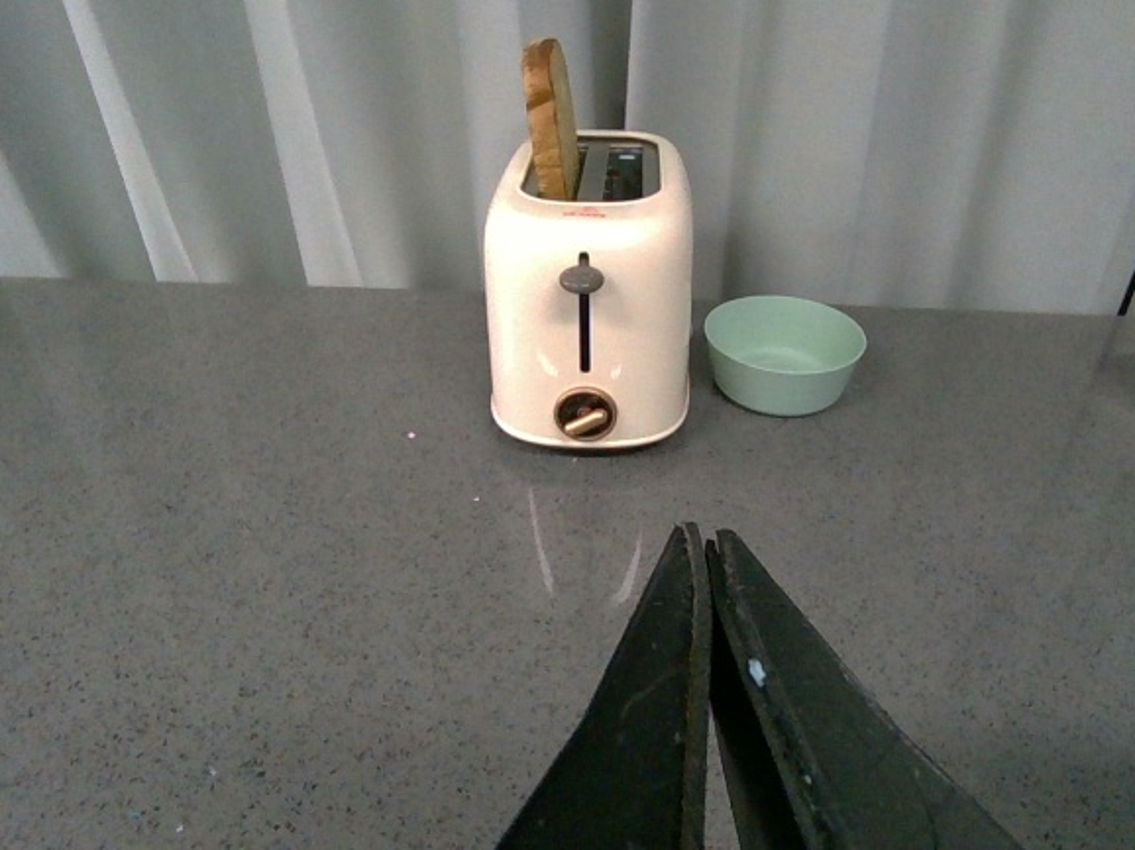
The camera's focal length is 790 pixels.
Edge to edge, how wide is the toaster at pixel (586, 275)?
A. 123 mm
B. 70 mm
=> A. 123 mm
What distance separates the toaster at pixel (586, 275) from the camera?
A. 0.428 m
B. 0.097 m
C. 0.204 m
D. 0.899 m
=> A. 0.428 m
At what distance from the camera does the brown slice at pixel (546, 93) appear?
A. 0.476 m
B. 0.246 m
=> A. 0.476 m
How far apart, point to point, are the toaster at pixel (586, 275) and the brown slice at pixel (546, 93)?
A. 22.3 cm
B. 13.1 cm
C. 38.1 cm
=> B. 13.1 cm
